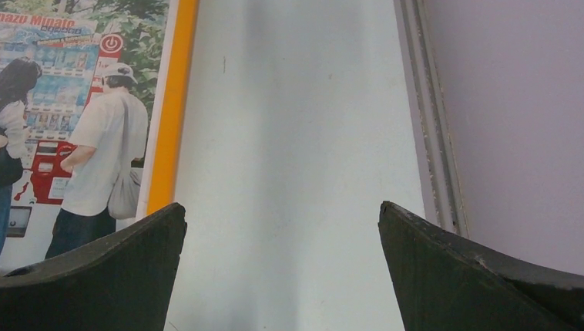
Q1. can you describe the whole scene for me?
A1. two dark gripper fingers reach in from the lower corners over a plain, pale, slightly shiny surface. on the left there's an orange strip next to a colorful printed picture of people outdoors. on the right a greyish track-like strip runs beside a plain lavender-grey area.

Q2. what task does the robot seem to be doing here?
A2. unclear, the gripper is open and empty

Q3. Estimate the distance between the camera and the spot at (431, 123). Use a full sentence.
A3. The camera sees the spot at (431, 123) at a depth of 18.4 inches.

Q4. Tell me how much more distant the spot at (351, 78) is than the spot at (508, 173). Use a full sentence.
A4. The range offset of the spot at (351, 78) beyond the spot at (508, 173) is 2.6 inches.

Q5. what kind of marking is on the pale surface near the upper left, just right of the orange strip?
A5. there's a small, thin dark line on it.

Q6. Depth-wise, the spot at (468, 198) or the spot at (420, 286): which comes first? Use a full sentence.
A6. Weighing the spot at (468, 198) against the spot at (420, 286) for camera distance, the nearer is the spot at (420, 286).

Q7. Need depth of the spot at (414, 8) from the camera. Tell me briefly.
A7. The spot at (414, 8) is at a depth of 20.5 inches.

